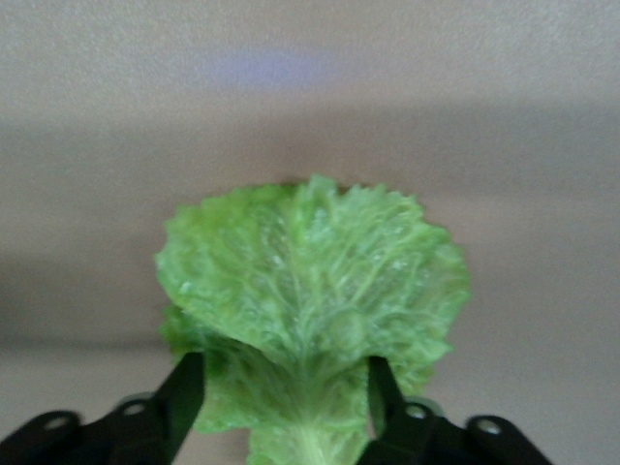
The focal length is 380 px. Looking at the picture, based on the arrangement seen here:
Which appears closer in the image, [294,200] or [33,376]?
[294,200]

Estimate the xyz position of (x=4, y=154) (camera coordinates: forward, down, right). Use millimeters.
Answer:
(129, -28, -107)

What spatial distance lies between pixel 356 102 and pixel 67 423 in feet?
0.421

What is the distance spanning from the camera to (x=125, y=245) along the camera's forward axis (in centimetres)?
14.2

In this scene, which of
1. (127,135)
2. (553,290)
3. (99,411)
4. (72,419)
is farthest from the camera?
(99,411)

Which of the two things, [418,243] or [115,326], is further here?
[115,326]

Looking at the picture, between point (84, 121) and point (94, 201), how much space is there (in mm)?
28

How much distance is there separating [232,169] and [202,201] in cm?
1.6

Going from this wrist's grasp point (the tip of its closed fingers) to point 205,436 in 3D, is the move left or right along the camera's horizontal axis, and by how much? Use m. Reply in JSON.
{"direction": "left", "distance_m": 0.040}

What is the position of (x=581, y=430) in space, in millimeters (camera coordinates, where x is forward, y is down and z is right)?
(178, 94, 129)

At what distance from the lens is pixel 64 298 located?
0.150 metres

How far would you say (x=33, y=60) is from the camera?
0.388 ft

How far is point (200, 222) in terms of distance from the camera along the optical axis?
0.128 meters

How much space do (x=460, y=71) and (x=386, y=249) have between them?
6.3 cm

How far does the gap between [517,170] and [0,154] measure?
18.1 centimetres

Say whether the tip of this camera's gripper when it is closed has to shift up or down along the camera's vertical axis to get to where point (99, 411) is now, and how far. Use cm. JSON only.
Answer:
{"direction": "down", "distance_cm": 2.2}

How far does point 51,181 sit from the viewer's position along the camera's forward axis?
13.2 cm

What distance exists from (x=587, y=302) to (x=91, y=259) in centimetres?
19.9

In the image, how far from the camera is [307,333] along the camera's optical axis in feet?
0.431

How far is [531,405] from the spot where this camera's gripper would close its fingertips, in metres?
0.114

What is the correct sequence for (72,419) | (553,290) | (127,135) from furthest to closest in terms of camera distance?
1. (553,290)
2. (127,135)
3. (72,419)

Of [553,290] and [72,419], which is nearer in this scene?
[72,419]

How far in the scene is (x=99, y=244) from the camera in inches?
5.57

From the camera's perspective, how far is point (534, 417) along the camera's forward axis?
0.175 metres

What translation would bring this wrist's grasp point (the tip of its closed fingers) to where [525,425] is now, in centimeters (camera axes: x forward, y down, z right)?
(1.3, 3.1, 11.2)

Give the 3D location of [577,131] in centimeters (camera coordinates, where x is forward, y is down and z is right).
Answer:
(12.7, -3.5, 9.1)

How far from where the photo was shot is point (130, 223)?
13.8cm
